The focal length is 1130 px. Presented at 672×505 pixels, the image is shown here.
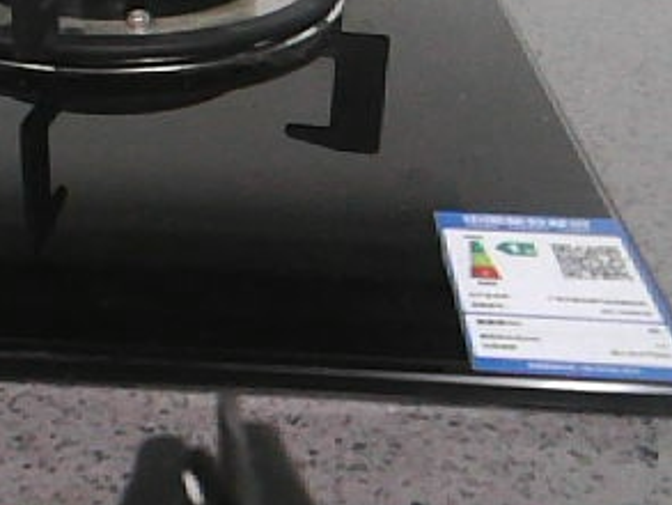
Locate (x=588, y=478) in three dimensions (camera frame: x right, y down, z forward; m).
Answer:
(0.047, 0.043, 0.225)

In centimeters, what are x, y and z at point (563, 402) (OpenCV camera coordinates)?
(4.5, 3.0, 23.9)

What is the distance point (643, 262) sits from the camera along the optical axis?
280 millimetres

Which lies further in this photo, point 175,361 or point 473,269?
point 473,269

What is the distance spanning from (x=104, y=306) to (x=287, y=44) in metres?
0.166

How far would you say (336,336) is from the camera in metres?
0.245

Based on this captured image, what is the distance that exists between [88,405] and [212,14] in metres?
0.202

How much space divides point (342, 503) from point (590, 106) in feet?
0.695

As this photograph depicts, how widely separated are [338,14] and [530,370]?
21.2 centimetres

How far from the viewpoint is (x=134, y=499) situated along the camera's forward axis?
9.6 cm

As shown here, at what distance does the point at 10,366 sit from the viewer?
0.231 metres

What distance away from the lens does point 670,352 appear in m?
0.249

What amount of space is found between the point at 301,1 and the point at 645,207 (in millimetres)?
146

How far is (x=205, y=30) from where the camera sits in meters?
0.368

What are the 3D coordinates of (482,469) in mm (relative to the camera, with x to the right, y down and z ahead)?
(28, 41, 223)

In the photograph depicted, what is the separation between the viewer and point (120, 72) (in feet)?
1.173

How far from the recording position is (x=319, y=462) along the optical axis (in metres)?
0.219

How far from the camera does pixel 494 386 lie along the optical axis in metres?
0.237

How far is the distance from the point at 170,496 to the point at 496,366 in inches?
5.92
